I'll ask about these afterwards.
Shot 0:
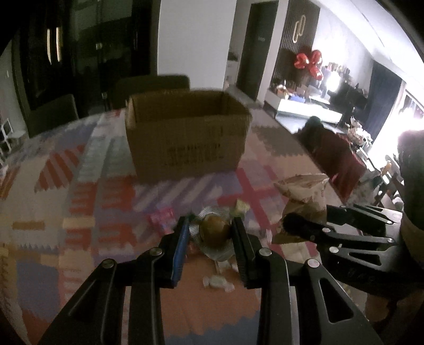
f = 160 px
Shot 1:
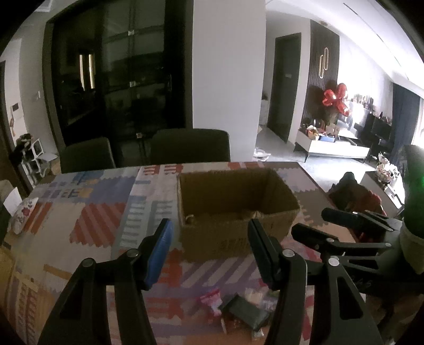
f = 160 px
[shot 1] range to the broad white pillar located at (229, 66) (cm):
106.2
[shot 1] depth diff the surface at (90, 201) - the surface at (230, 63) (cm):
-56.9
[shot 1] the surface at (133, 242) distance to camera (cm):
37.5
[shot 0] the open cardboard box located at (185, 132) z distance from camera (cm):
26.7
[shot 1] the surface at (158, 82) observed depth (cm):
115.0
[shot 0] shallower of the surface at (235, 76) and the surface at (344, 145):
surface at (344, 145)
